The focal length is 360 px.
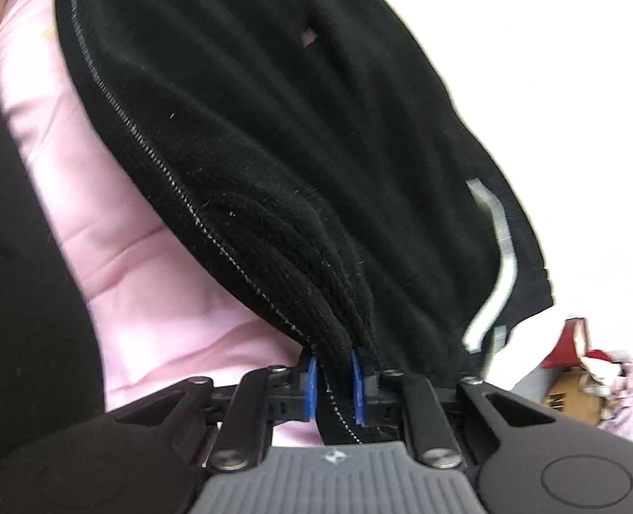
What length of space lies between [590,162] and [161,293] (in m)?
1.970

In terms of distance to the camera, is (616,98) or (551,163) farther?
(616,98)

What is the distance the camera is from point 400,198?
0.304 meters

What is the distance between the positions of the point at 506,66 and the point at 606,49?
1.049m

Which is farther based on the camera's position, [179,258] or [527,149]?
[527,149]

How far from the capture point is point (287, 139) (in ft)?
0.798

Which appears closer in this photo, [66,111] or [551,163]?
[66,111]

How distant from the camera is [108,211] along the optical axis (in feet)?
0.632

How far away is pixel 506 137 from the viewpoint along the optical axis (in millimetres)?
539

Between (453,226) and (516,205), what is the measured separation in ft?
0.553

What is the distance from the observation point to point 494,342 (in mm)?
297

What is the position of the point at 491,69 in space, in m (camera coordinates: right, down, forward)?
(0.364, -0.406, 0.634)

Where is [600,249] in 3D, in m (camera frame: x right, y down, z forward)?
(1.505, -0.059, 1.496)

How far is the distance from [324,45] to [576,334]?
194.3 centimetres

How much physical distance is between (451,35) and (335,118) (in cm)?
47.9

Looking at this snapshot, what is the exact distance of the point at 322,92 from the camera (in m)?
0.292

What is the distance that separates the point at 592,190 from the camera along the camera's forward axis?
56.91 inches

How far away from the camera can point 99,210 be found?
0.191 m

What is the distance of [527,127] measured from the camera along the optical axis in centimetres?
63.6

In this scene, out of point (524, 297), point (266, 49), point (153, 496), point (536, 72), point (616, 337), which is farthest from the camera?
point (616, 337)

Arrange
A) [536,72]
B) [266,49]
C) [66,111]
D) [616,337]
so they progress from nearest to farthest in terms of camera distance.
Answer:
1. [66,111]
2. [266,49]
3. [536,72]
4. [616,337]

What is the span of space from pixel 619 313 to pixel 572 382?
48.5cm

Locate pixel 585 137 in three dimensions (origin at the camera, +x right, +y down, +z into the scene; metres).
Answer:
(1.309, -0.614, 1.355)
